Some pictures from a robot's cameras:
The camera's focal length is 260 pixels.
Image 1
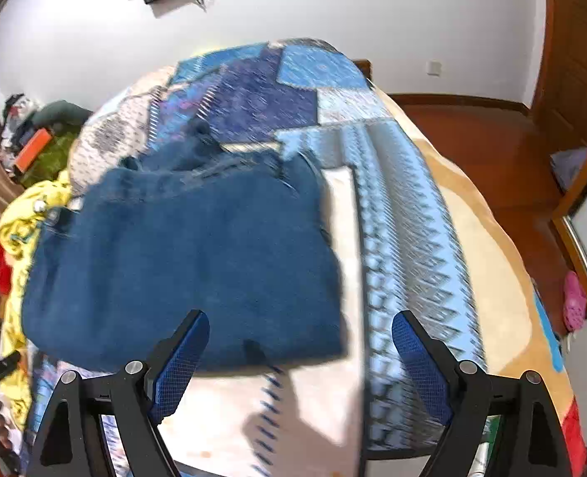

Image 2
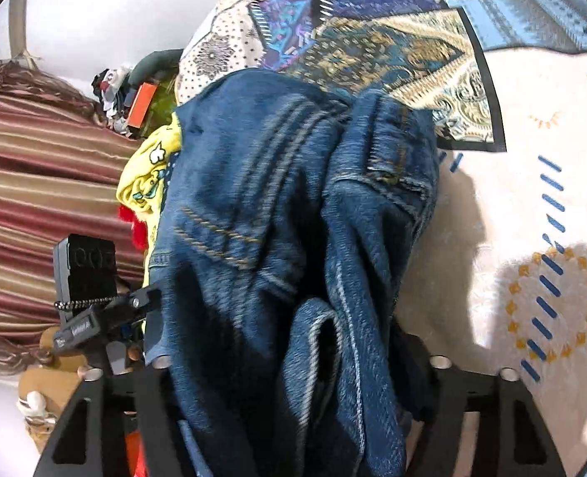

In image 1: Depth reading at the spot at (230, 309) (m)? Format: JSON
{"answer_m": 0.168}
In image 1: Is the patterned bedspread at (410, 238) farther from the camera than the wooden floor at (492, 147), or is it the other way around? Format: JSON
{"answer": "wooden floor"}
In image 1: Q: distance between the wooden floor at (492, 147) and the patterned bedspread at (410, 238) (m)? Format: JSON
{"answer_m": 1.327}
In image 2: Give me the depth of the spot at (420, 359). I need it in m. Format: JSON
{"answer_m": 0.077}
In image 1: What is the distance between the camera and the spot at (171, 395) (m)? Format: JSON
{"answer_m": 0.065}
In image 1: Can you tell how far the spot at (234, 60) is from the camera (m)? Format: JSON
{"answer_m": 0.462}
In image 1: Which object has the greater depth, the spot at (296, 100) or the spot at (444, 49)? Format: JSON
{"answer": "spot at (444, 49)"}
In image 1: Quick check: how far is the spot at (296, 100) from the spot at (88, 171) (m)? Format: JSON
{"answer_m": 0.505}
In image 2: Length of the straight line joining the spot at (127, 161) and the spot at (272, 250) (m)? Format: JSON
{"answer_m": 1.898}
